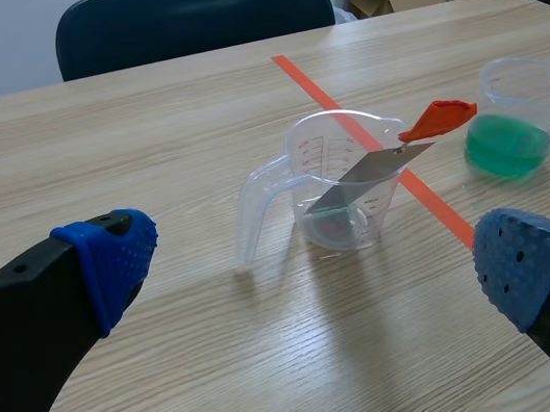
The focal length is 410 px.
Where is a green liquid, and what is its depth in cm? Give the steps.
Pixel: (506, 146)
Opposite edges: (468, 133), (544, 158)
Apparent span = √((544 − 468)² + (158 − 133)²) = 80 px
Actual span ≈ 7.2 cm
Distance from the camera = focal length × actual span ÷ apparent span = 410 × 7.2 ÷ 80 = 36.9 cm
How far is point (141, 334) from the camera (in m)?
0.287
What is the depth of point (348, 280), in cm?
31.8
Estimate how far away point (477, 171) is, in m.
0.411
